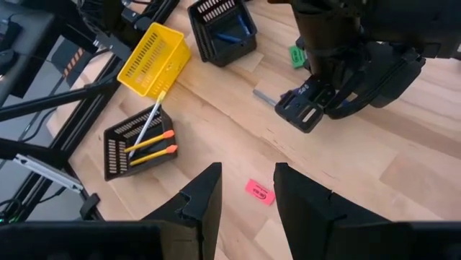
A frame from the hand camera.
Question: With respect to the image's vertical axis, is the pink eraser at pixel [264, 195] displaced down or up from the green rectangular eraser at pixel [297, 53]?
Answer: Down

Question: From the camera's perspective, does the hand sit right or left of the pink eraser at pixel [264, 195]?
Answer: Left

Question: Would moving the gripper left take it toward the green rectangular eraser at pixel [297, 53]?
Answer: No

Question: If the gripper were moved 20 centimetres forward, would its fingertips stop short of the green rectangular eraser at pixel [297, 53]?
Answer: Yes

